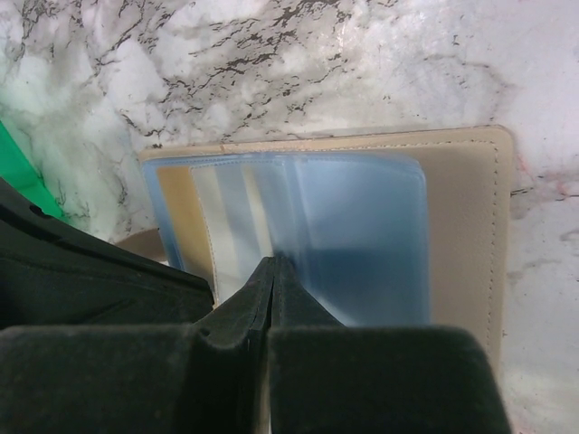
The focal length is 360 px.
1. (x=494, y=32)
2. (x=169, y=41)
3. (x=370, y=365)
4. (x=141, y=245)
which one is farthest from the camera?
(x=141, y=245)

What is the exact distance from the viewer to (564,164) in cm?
8.7

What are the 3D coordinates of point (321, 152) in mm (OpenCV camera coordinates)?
(10, -23, 121)

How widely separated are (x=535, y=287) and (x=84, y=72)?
216 millimetres

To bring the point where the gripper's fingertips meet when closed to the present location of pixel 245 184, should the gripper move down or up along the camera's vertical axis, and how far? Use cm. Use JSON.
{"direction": "up", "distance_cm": 3.3}

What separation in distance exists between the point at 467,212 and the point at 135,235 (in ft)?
0.611

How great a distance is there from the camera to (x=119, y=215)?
0.713ft

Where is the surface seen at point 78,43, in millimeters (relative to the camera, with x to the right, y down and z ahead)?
(-106, -87, 174)

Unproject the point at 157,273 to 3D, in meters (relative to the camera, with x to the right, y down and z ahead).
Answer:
(-0.058, 0.024, 0.154)

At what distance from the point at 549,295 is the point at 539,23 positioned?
72mm

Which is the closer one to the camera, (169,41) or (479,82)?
(479,82)

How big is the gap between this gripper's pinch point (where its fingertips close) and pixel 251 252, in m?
0.014

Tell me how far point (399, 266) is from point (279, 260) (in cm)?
4.5

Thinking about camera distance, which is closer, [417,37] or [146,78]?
[417,37]

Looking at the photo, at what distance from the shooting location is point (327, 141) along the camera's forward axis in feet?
0.394

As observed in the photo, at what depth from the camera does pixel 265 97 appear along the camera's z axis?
5.01 inches

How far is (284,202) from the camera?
0.135 meters

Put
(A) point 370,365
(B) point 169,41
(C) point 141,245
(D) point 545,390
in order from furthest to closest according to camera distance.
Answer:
(C) point 141,245, (B) point 169,41, (D) point 545,390, (A) point 370,365

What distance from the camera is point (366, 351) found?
3.2 cm

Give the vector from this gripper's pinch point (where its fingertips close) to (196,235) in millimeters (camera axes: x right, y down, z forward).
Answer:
(-40, -12, 21)

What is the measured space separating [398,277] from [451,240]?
22 mm

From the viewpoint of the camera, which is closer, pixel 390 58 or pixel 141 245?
pixel 390 58

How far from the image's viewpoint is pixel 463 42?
0.089 m

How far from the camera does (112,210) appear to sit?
0.220m

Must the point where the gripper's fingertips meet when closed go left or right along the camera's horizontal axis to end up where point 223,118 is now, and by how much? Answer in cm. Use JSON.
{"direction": "left", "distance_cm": 2.1}

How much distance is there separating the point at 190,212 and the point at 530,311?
137 millimetres

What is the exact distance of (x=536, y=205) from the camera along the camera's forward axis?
0.094m
